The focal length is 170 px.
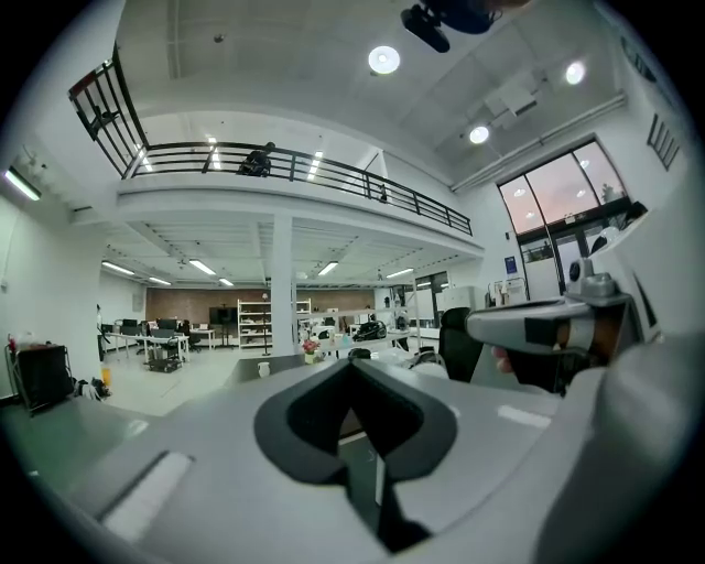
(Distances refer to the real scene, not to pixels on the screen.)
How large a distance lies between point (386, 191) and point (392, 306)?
85.68 inches

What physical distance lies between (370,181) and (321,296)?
13.453 ft

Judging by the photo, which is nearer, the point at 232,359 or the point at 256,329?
the point at 232,359

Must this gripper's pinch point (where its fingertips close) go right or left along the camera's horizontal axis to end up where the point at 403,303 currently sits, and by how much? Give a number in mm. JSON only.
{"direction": "right", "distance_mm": 836}

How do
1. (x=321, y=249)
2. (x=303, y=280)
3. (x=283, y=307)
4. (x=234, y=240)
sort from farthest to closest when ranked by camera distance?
1. (x=321, y=249)
2. (x=234, y=240)
3. (x=303, y=280)
4. (x=283, y=307)

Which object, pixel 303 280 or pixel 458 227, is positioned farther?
pixel 458 227

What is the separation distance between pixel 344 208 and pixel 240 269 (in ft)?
13.058

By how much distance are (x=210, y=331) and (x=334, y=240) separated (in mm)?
5535

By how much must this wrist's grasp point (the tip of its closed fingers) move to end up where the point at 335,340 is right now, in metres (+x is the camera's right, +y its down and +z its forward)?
(-0.192, 0.716, 1.955)

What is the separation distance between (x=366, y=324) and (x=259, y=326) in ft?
16.381

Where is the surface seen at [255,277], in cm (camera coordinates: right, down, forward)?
(-342.9, -15.7, 554.7)

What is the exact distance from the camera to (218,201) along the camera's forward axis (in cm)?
144.5

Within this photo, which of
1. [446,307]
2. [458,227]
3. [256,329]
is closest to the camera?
[458,227]

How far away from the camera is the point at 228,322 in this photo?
5.220 metres

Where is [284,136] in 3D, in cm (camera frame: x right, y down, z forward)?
(-182.8, -410.5, 361.5)

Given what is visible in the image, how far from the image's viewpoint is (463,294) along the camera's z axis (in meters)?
4.282

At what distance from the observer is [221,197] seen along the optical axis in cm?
146.4

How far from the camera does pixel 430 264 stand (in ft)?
18.531

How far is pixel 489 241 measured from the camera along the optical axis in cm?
387.4

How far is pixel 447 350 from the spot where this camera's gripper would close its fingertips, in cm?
143.4

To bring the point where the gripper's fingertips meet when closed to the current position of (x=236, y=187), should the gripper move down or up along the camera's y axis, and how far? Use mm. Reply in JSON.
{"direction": "up", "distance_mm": 1093}

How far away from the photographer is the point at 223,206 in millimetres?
1465

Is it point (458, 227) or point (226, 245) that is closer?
point (226, 245)

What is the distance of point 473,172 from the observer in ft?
12.650

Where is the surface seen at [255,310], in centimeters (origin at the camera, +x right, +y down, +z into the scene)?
(-353.2, 107.5, 567.1)

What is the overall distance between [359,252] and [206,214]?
3.157 meters

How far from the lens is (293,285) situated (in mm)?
1785
